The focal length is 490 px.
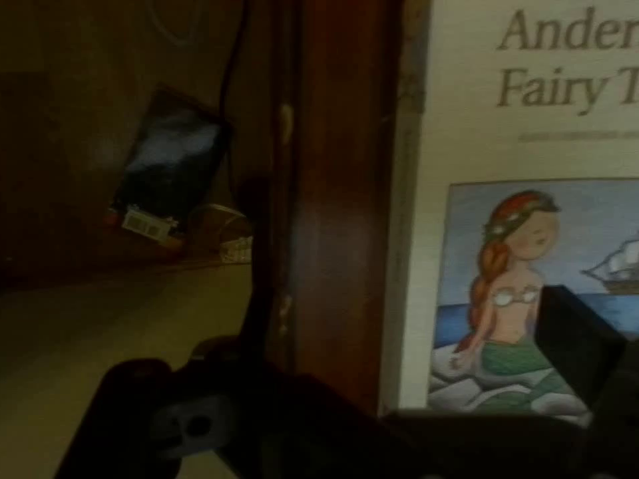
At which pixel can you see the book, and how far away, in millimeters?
(576, 213), 175 millimeters

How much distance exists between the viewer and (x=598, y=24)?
15.3cm

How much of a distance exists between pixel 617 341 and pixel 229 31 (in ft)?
2.02

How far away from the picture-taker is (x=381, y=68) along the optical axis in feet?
0.56

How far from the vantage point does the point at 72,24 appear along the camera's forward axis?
592 mm

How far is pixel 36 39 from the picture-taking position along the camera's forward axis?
0.59 metres

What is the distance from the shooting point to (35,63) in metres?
0.60

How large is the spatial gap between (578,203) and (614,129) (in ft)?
0.09

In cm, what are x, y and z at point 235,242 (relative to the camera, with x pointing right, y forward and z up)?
(-12.3, 71.3, -0.5)

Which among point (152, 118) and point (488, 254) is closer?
point (488, 254)

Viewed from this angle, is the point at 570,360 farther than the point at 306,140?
No

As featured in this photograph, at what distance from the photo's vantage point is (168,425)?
0.10 meters

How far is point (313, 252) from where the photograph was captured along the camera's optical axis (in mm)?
191

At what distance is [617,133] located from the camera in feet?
0.54

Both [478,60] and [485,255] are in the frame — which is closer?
[478,60]

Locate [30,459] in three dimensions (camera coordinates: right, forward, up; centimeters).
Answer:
(-22.2, 37.4, -16.9)

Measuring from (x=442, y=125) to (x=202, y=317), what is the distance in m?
0.46

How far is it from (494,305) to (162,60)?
57.4 centimetres
